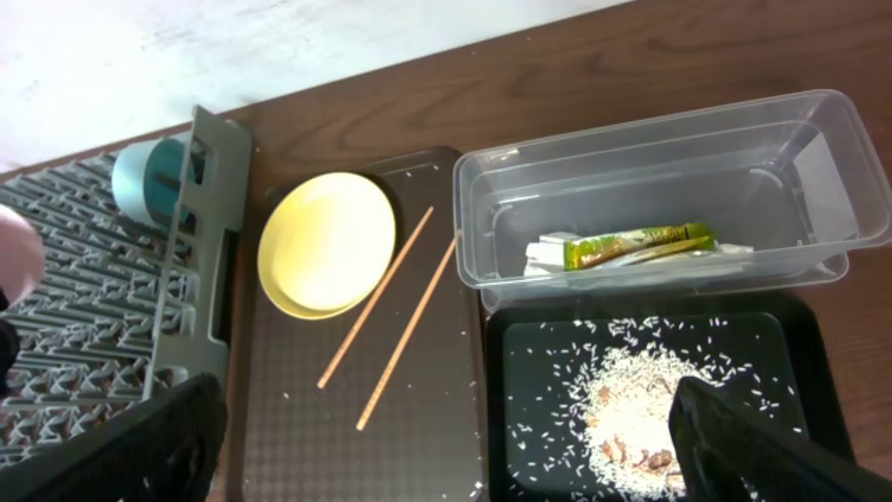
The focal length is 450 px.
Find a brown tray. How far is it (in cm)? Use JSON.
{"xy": [413, 459], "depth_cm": 44.6}
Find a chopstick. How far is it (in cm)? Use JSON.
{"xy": [410, 241], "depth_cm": 52.8}
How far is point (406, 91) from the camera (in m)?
0.611
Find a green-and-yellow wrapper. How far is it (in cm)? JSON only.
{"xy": [595, 250], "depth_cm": 42.6}
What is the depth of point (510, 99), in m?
0.557
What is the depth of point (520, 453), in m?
0.418
